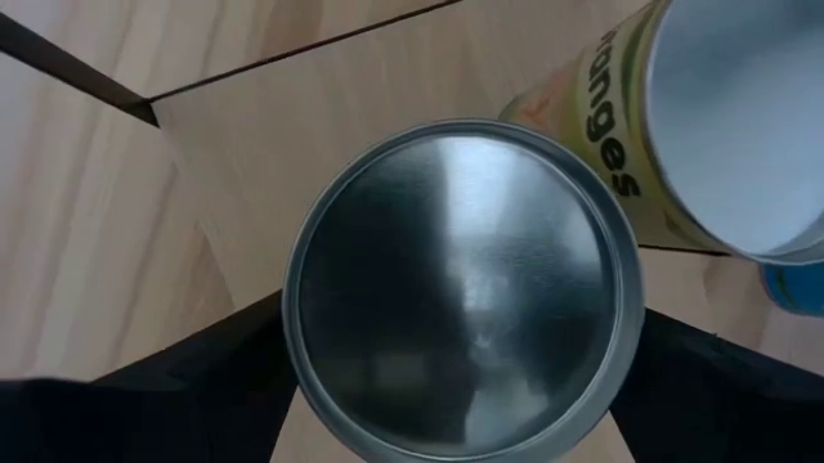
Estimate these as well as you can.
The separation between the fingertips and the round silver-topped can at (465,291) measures 3 cm.
